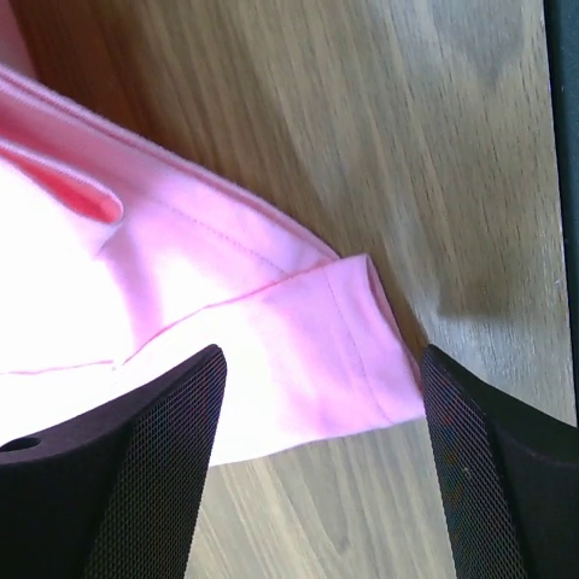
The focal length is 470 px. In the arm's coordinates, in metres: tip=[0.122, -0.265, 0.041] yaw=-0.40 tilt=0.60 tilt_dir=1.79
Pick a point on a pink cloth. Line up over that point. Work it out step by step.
Pink cloth: pixel (107, 258)
Where the gripper would land: (350, 314)
Offset right in the image ≈ -0.101 m
Offset up in the image ≈ 0.013 m
Image right, in the arm's axes = (cos(yaw), sin(yaw)) = (cos(-0.40), sin(-0.40)) = (0.921, -0.389)
Image up, in the arm's axes = (-sin(yaw), cos(yaw)) = (0.389, 0.921)
Move = offset right · image right + offset up · image up = -0.101 · (0.921, -0.389) + 0.013 · (0.389, 0.921) = (-0.088, 0.051) m
New position = tip + move = (0.122, -0.265) + (-0.088, 0.051) = (0.034, -0.214) m
Distance to move = √((-0.088)² + 0.051²) = 0.102 m
Lined up before moving (within 0.02 m)? 0.102 ≥ 0.02, so no
